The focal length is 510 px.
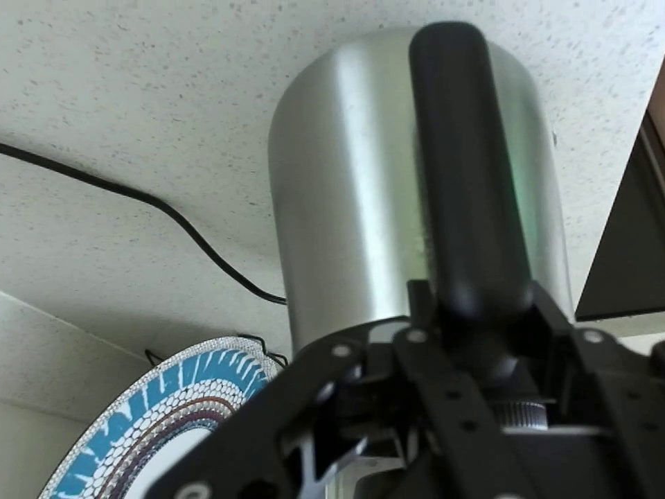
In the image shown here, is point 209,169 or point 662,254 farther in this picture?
point 662,254

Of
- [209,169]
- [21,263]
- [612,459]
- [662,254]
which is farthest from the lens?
[662,254]

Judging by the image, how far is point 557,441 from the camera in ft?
0.293

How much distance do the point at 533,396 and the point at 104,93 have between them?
30.5cm

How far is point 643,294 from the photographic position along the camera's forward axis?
2.594ft

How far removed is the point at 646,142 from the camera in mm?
895

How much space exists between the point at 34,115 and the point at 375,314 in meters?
0.288

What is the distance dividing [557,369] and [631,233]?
859mm

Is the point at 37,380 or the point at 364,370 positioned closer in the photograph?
the point at 364,370

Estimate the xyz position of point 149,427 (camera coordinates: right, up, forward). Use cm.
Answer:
(-20.9, -20.5, 60.3)

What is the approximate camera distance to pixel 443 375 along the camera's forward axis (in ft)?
0.330

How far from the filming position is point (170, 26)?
28.7 centimetres

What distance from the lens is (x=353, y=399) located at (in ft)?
0.383

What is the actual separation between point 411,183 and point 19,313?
21.85 inches

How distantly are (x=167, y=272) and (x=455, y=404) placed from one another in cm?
48.7

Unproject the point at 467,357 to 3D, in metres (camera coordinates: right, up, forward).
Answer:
(0.041, -0.033, 0.152)

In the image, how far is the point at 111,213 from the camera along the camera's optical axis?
44.7cm

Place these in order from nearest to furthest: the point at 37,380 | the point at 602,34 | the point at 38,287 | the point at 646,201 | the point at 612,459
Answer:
the point at 612,459
the point at 602,34
the point at 38,287
the point at 37,380
the point at 646,201

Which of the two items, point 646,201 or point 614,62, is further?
point 646,201

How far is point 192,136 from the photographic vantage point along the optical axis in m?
0.363

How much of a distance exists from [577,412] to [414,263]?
8.1 cm

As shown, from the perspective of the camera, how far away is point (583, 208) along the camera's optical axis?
1.464ft

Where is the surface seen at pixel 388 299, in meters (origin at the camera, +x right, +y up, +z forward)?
(0.020, -0.018, 0.177)
